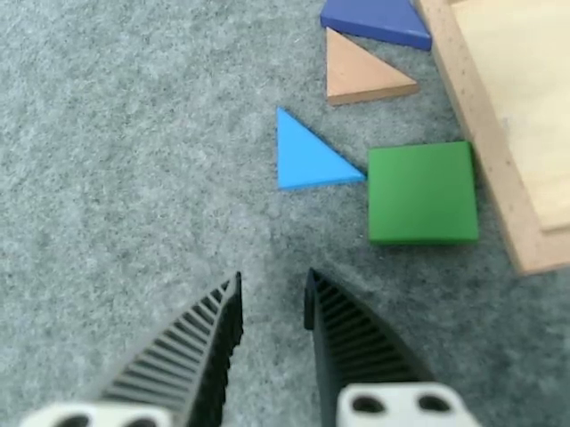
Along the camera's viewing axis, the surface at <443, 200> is 0.126 m out.
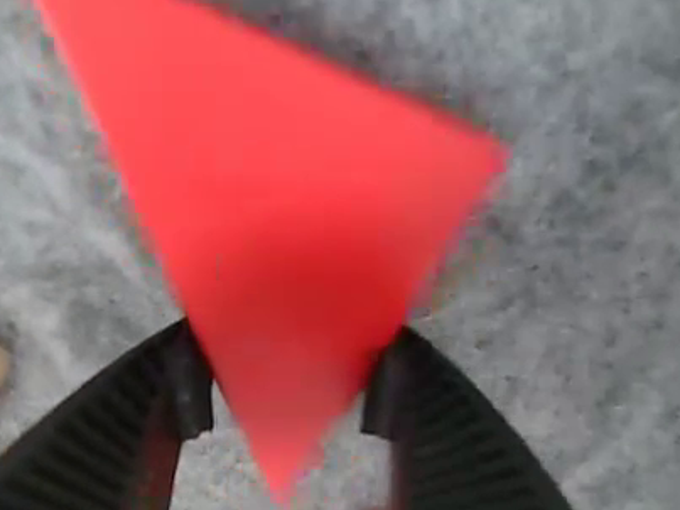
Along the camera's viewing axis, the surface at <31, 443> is 0.091 m out.
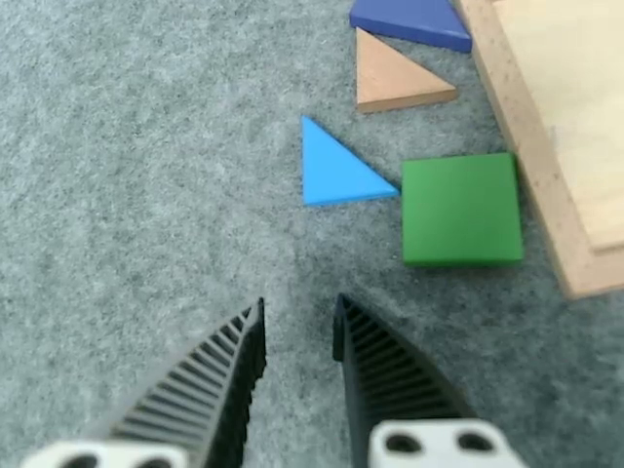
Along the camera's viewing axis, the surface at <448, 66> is 0.145 m out.
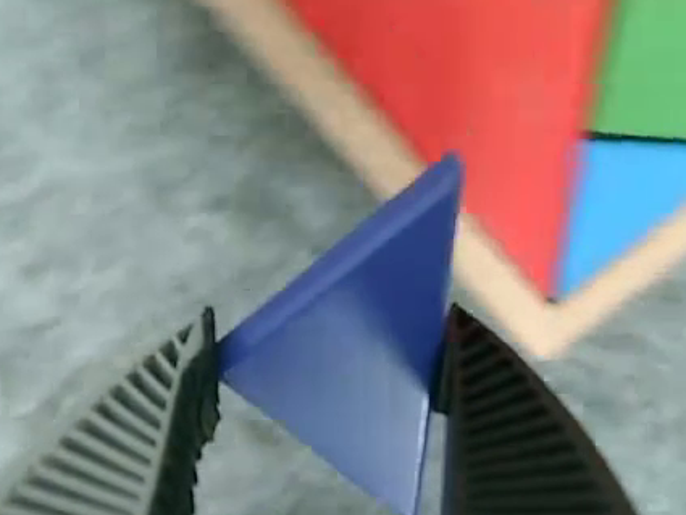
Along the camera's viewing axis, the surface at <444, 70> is 0.145 m out.
